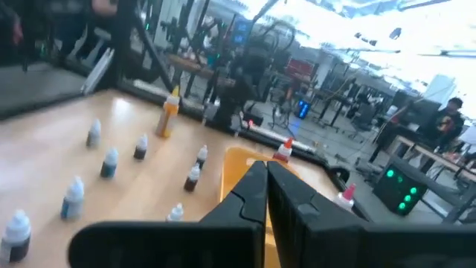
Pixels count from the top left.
Which side edge, right or left, could the red-labelled dropper bottle at (344, 198) reach with the shorter sideways trip?
right
Applying a synthetic depth-of-field filter focused right near the lens, which would lose less detail, the white cap at (18, 228) or the red-labelled dropper bottle at (344, 198)?
the white cap
Between saying the white cap at (18, 228) is on the photo's right and saying it is on the photo's left, which is the mistake, the second or the first?
the first
Passing an item from the spot of the red-labelled dropper bottle at (344, 198) to the spot of the small food coloring bottle at (71, 208), which image direction does it move: left or right?
left
